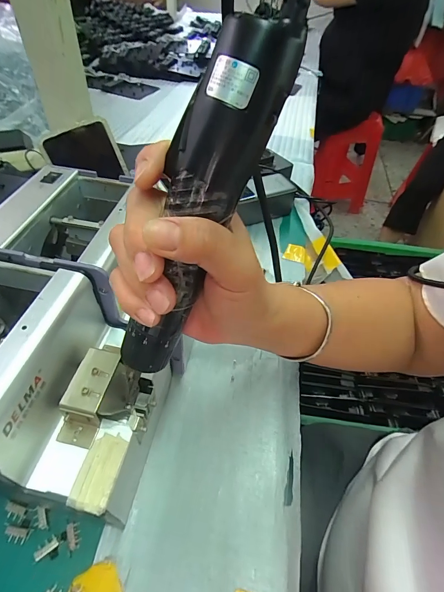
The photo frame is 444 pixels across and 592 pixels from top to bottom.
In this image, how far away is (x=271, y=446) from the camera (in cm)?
30.7

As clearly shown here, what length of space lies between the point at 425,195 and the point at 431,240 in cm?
18.7

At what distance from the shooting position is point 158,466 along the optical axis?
0.29 m

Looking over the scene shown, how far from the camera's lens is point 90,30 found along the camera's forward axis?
3.692 feet

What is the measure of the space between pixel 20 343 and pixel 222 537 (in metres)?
0.21

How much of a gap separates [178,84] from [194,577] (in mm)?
1119

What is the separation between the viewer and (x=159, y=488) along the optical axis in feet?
0.92

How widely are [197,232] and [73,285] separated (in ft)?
0.42

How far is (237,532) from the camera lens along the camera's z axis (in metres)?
0.27

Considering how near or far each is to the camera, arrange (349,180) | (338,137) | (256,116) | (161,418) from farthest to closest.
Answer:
(349,180)
(338,137)
(161,418)
(256,116)

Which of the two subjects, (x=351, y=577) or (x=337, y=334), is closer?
(x=337, y=334)

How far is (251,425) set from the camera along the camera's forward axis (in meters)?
0.32

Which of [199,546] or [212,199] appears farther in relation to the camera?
[199,546]

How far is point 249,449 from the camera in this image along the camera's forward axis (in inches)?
12.01

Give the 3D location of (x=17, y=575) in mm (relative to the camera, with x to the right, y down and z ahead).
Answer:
(-144, 194, 246)

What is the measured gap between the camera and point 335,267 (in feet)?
1.64

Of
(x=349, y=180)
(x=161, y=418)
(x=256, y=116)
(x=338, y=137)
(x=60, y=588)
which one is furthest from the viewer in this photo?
(x=349, y=180)

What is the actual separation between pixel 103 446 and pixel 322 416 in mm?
438

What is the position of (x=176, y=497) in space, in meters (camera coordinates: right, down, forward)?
(-0.037, 0.160, 0.278)

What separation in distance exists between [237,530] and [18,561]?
159 mm

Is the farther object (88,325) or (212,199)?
(88,325)

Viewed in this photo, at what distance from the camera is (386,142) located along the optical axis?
224.2 cm

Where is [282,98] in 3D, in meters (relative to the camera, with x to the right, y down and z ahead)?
(0.028, -0.092, 0.143)
